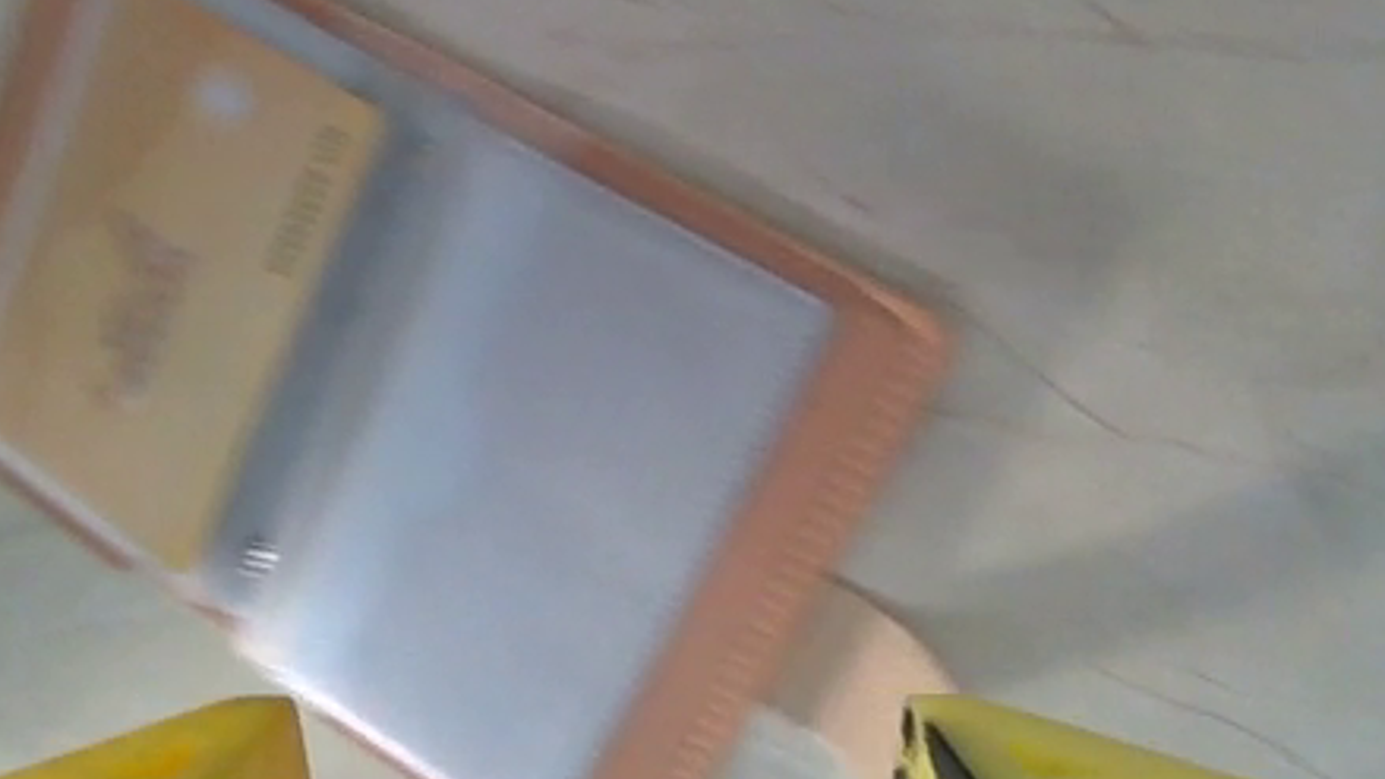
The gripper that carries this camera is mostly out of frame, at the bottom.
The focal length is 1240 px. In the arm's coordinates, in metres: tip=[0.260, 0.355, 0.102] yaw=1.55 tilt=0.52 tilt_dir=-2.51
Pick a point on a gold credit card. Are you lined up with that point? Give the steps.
Gold credit card: pixel (168, 250)
Where the gripper would land: (800, 512)
Error right in the image ≈ -0.106 m
Error up in the image ≈ 0.038 m
Image right, in the arm's axes = (cos(yaw), sin(yaw)) = (cos(1.55), sin(1.55)) = (0.021, 1.000)
Image up, in the arm's axes = (-sin(yaw), cos(yaw)) = (-1.000, 0.021)
Move = error right · image right + error up · image up = -0.106 · (0.021, 1.000) + 0.038 · (-1.000, 0.021) = (-0.040, -0.105) m
Goal = tip + move = (0.260, 0.355) + (-0.040, -0.105) = (0.220, 0.250) m
Length of the move = √((-0.040)² + (-0.105)²) = 0.112 m
Lined up (within 0.02 m)? 0.112 ≥ 0.02, so no
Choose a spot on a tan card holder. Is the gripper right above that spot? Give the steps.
Tan card holder: pixel (512, 439)
Where the gripper would land: (800, 512)
Error right in the image ≈ -0.044 m
Error up in the image ≈ 0.009 m
Image right, in the arm's axes = (cos(yaw), sin(yaw)) = (cos(1.55), sin(1.55)) = (0.021, 1.000)
Image up, in the arm's axes = (-sin(yaw), cos(yaw)) = (-1.000, 0.021)
Move = error right · image right + error up · image up = -0.044 · (0.021, 1.000) + 0.009 · (-1.000, 0.021) = (-0.010, -0.044) m
Goal = tip + move = (0.260, 0.355) + (-0.010, -0.044) = (0.250, 0.311) m
Length of the move = √((-0.010)² + (-0.044)²) = 0.045 m
Lined up (within 0.02 m)? 0.045 ≥ 0.02, so no
